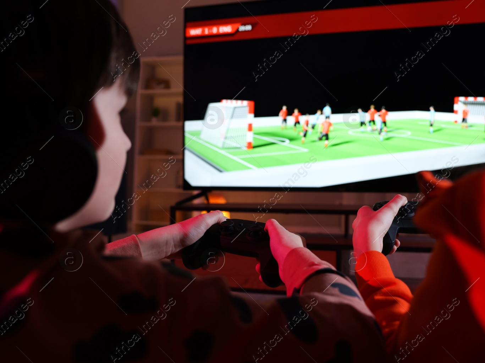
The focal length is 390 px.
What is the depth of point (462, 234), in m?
0.375
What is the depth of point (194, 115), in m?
1.679
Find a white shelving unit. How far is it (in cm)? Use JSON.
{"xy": [158, 144], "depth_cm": 261.3}
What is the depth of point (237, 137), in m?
1.618
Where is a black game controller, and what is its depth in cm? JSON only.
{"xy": [235, 244], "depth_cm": 59.4}
